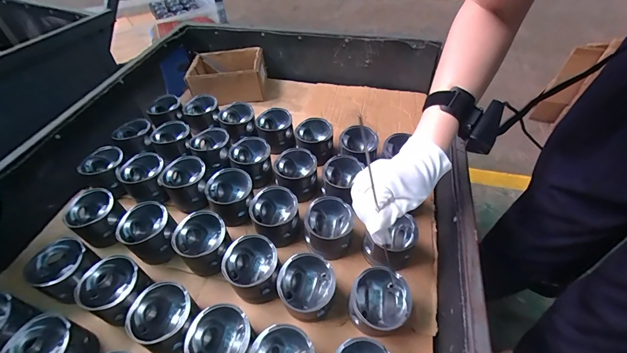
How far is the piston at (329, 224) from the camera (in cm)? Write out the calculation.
Endpoints: (328, 196), (329, 260)
Physical span ~ 11.4 cm
Apparent span = sqrt((329 - 328)**2 + (260 - 196)**2) = 64 px
Focal length ~ 310 px
Depth = focal length * physical span / apparent span = 310 * 11.4 / 64 = 55.2 cm
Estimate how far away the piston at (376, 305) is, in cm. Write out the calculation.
Endpoints: (378, 266), (378, 336)
Physical span ~ 10.5 cm
Apparent span = 336 - 266 = 70 px
Depth = focal length * physical span / apparent span = 310 * 10.5 / 70 = 46.5 cm
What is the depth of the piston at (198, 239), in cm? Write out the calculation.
Endpoints: (179, 222), (219, 271)
Physical span ~ 10.8 cm
Apparent span = sqrt((219 - 179)**2 + (271 - 222)**2) = 63 px
Depth = focal length * physical span / apparent span = 310 * 10.8 / 63 = 53.1 cm
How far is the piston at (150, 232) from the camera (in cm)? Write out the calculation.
Endpoints: (148, 201), (148, 264)
Physical span ~ 11.2 cm
Apparent span = 264 - 201 = 63 px
Depth = focal length * physical span / apparent span = 310 * 11.2 / 63 = 55.1 cm
